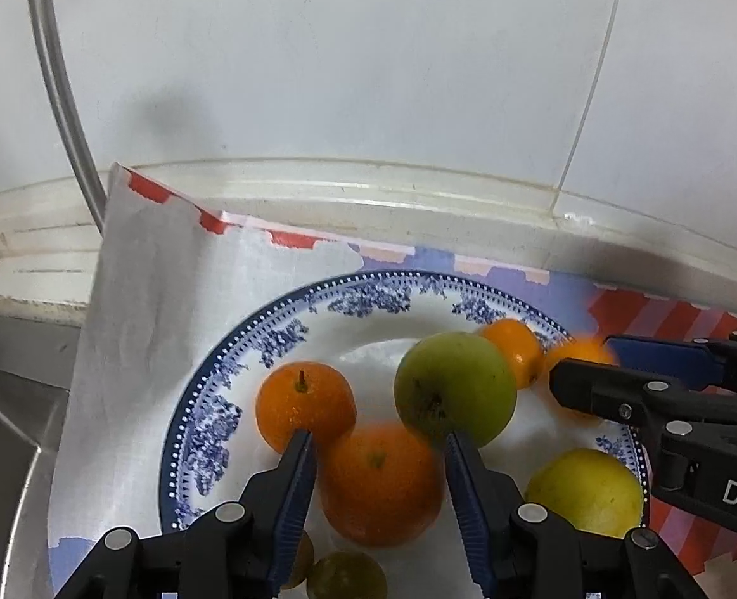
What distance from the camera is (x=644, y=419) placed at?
0.082m

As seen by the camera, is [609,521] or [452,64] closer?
[609,521]

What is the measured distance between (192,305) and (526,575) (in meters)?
0.178

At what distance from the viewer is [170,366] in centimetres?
16.3

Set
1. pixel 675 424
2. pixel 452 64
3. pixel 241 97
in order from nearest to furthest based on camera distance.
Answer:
pixel 675 424 → pixel 452 64 → pixel 241 97

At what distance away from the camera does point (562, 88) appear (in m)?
0.158

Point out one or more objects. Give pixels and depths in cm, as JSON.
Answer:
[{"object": "blue-and-white plate", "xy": [220, 418], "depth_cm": 15.0}, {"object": "green apple", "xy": [455, 390], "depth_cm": 12.9}, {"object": "small green tomato", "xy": [345, 589], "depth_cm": 9.5}, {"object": "yellow fruit", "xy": [585, 497], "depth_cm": 9.9}]

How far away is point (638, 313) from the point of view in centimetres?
21.2

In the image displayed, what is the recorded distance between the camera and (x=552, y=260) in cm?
21.9

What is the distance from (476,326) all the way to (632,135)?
14.2cm

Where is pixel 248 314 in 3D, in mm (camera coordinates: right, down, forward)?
(-60, 7, 187)

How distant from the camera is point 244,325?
0.180 meters

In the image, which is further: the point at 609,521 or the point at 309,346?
the point at 309,346

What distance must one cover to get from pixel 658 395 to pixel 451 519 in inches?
3.57

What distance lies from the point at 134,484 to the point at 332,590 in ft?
0.311

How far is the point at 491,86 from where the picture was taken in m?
0.166

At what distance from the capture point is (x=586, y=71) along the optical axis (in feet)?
0.487

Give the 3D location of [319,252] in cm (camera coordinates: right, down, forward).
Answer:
(-2.6, -2.5, 20.9)
